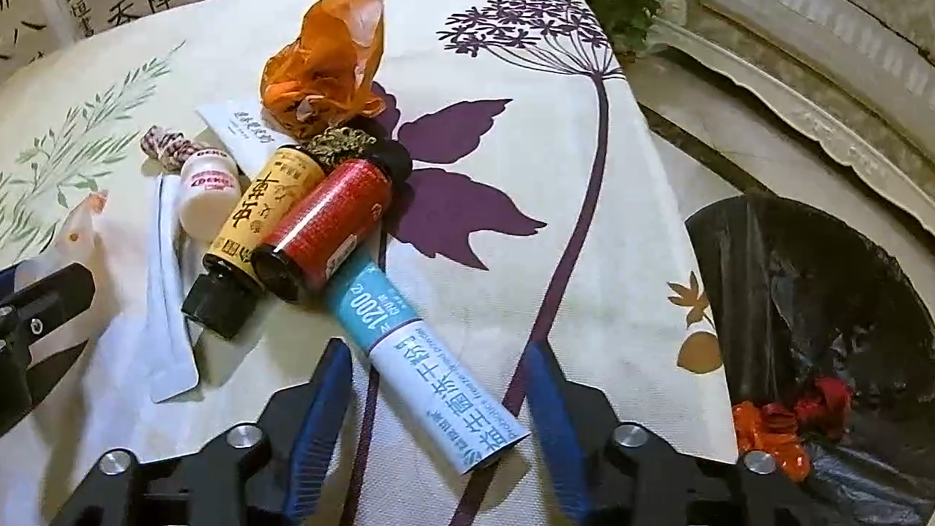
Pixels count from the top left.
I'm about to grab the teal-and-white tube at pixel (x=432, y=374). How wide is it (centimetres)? Maybe 1.8 centimetres.
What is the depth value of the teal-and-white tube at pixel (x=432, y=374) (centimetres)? It's about 11.4 centimetres away.
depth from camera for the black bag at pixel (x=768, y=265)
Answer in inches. About 10.8 inches.
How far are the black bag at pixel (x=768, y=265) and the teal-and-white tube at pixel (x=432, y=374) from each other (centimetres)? I'd say 29.5 centimetres.
